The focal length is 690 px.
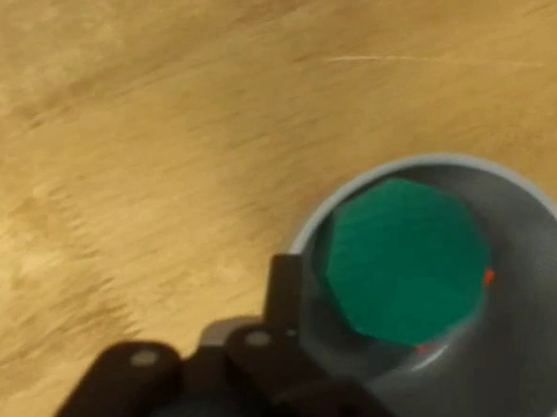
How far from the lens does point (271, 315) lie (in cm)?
13.2

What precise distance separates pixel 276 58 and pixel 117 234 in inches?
2.99

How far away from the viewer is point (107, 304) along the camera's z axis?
8.76 inches

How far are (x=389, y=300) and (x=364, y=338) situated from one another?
0.241ft

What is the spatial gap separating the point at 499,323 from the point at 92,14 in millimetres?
160

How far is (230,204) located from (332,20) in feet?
0.226

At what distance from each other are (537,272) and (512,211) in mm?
23

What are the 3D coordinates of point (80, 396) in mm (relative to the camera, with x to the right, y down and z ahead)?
(-30, 28, 106)

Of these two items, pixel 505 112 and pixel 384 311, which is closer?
pixel 384 311

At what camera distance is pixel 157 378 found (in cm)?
10.9

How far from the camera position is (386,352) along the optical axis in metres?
0.232

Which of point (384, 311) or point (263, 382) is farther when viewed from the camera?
point (384, 311)

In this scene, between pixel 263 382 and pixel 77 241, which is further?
pixel 77 241

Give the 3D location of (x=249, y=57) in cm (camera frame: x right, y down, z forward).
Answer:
(-0.9, -4.9, 22.4)

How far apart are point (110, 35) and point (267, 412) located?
0.497 ft

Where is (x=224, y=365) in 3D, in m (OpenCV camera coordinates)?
(-0.009, 0.027, 0.119)

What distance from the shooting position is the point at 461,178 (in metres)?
0.187

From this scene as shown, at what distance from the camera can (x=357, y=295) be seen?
0.160 m

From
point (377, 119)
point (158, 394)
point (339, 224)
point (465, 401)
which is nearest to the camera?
point (158, 394)

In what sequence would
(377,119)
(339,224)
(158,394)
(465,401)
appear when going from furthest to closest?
(377,119)
(465,401)
(339,224)
(158,394)

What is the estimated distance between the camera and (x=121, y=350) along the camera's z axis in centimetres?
11.6

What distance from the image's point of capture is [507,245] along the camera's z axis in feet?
0.681

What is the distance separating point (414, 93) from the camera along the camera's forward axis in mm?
231
